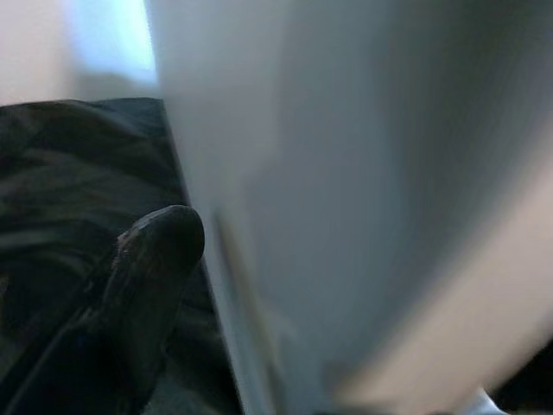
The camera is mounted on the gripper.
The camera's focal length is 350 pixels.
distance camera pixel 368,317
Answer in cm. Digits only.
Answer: 6.1
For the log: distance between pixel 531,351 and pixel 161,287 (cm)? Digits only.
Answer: 6.5
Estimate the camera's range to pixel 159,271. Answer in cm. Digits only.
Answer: 7.0
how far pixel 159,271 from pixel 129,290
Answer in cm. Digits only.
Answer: 0.9
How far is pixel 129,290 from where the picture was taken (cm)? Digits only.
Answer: 6.2
